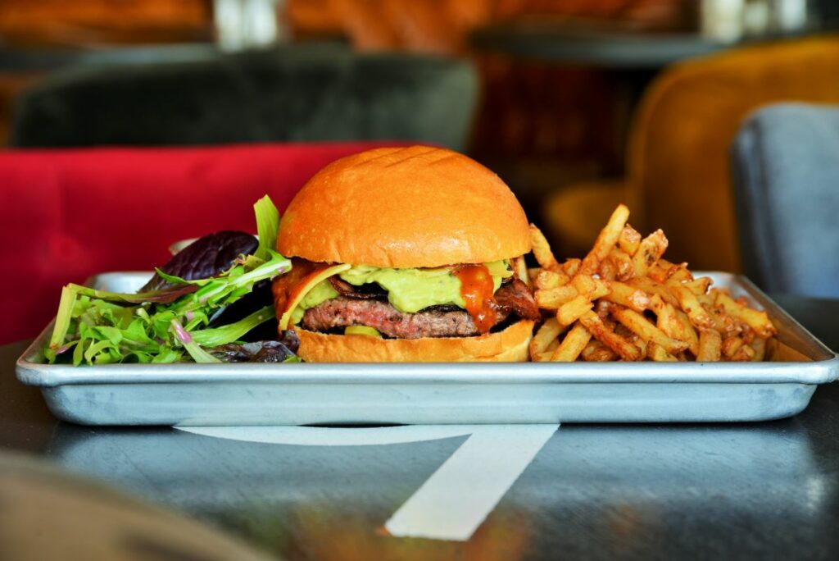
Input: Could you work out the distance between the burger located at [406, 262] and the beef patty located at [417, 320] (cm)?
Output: 2.6 centimetres.
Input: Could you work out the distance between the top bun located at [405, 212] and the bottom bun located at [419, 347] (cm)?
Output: 5.7 centimetres.
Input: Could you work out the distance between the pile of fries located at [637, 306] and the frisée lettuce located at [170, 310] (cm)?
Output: 19.8 centimetres.
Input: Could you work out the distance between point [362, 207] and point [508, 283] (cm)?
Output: 7.7 centimetres.
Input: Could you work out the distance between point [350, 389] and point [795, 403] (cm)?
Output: 17.2 centimetres.
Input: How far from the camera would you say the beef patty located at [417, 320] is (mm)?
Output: 652 millimetres.
